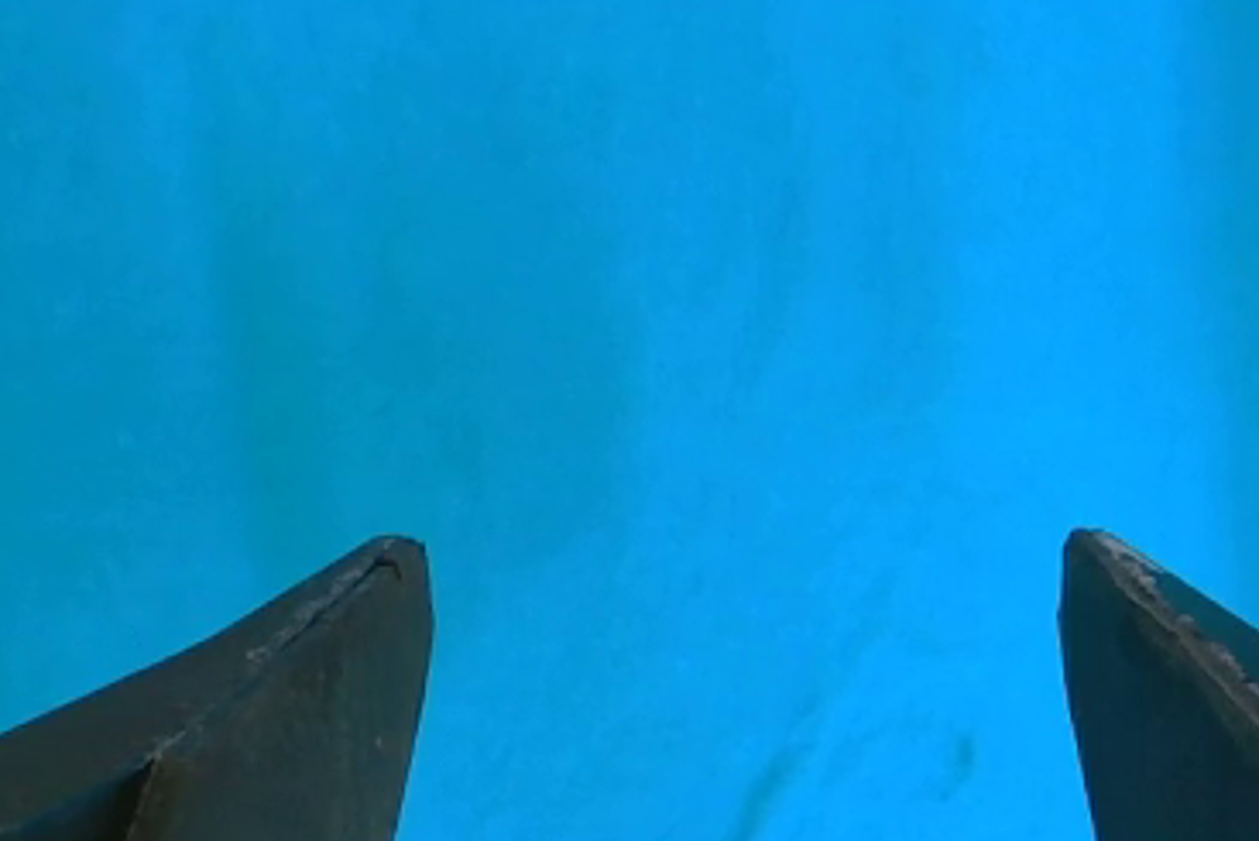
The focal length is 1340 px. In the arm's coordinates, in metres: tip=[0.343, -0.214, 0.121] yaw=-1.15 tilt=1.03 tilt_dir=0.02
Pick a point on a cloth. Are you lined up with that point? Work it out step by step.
Cloth: pixel (725, 104)
Where the gripper would land if lowered vertically: (427, 524)
Offset right in the image: about 0.059 m
Offset up in the image: about 0.081 m
Image right, in the arm's axes = (cos(yaw), sin(yaw)) = (cos(-1.15), sin(-1.15)) = (0.408, -0.913)
Image up, in the arm's axes = (-sin(yaw), cos(yaw)) = (0.913, 0.408)
Move = offset right * image right + offset up * image up = 0.059 * (0.408, -0.913) + 0.081 * (0.913, 0.408) = (0.098, -0.021) m
New position = tip + move = (0.343, -0.214) + (0.098, -0.021) = (0.441, -0.235) m
Distance to move = sqrt(0.098^2 + (-0.021)^2) = 0.100 m
Lined up (within 0.02 m)? 0.100 >= 0.02, so no
